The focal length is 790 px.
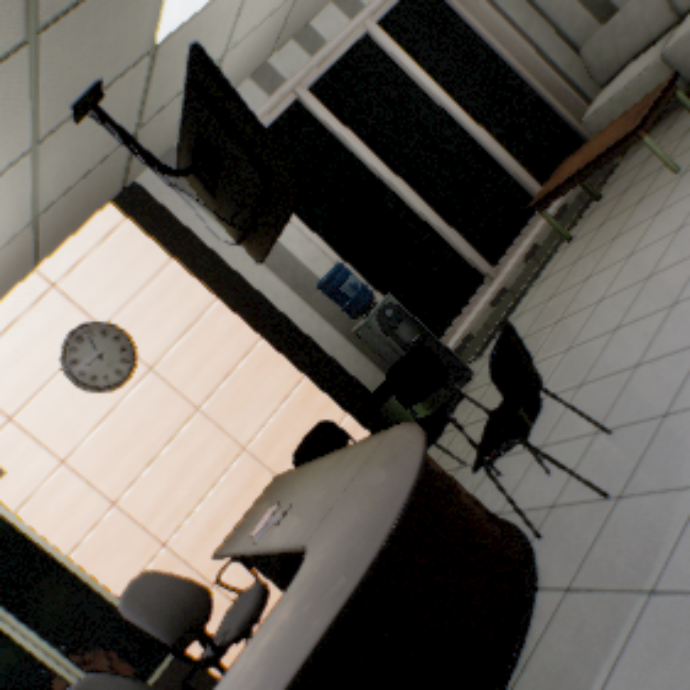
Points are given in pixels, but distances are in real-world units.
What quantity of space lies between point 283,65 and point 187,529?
4.42 m

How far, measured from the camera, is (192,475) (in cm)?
629

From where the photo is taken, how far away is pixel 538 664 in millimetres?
3013

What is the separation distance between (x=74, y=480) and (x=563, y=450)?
3.70 m

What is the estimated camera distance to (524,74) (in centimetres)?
892

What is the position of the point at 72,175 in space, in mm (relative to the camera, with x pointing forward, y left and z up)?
(5374, 1831, 1122)

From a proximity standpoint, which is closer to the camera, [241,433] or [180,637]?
[180,637]

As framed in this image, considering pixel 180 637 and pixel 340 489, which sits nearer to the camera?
pixel 340 489

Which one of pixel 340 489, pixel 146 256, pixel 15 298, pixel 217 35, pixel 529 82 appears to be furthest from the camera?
pixel 529 82

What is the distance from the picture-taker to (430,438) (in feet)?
15.7

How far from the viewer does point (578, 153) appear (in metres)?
7.64

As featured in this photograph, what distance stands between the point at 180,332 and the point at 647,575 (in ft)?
14.9

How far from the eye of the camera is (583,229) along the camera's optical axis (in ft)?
25.1

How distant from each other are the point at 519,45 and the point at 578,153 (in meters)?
1.88

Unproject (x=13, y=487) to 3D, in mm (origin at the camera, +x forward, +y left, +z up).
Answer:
(5803, 2457, -1075)

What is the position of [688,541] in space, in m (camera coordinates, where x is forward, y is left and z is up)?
(2.84, -1.26, -0.73)

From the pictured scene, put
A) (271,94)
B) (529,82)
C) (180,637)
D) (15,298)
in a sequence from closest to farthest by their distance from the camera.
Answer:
(180,637)
(15,298)
(271,94)
(529,82)

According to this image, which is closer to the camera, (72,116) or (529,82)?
(72,116)

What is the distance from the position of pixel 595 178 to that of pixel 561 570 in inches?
246

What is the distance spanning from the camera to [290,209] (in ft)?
13.5

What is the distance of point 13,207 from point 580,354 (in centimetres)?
372

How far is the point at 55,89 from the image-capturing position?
4.19 metres

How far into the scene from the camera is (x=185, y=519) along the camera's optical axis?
6.17 meters
